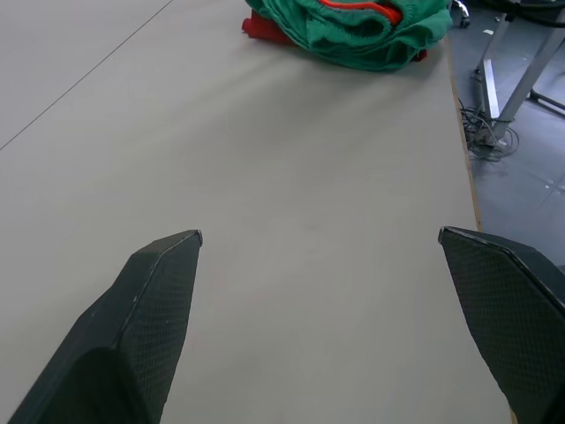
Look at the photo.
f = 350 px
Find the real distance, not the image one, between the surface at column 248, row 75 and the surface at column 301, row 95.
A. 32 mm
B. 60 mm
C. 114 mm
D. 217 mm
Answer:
B. 60 mm
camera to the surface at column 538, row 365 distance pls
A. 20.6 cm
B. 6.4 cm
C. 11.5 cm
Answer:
B. 6.4 cm
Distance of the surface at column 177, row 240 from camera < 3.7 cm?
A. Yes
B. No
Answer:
B. No
